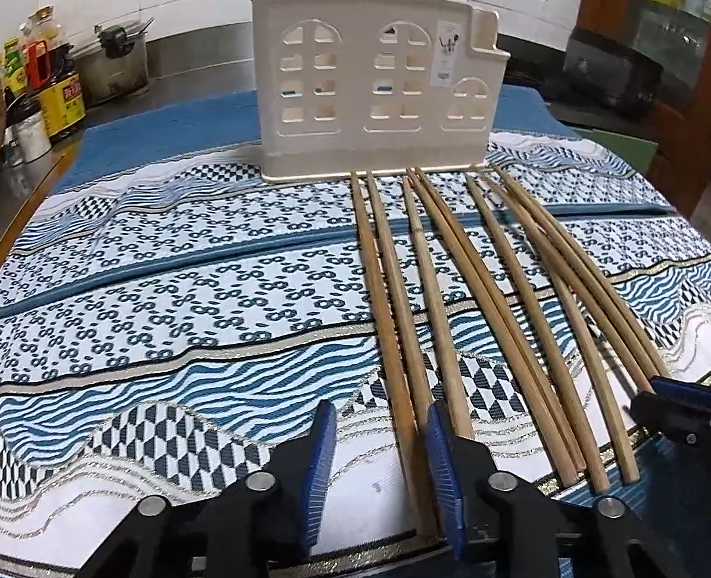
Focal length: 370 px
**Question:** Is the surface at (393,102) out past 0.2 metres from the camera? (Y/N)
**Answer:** Y.

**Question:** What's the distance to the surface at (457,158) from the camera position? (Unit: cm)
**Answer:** 28.6 centimetres.

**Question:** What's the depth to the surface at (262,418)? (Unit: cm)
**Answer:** 13.9 centimetres.

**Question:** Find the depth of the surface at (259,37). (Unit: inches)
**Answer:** 7.5 inches.

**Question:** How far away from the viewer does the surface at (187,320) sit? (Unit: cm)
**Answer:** 17.1 centimetres.

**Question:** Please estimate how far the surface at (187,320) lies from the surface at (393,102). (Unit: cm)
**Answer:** 19.6 centimetres.

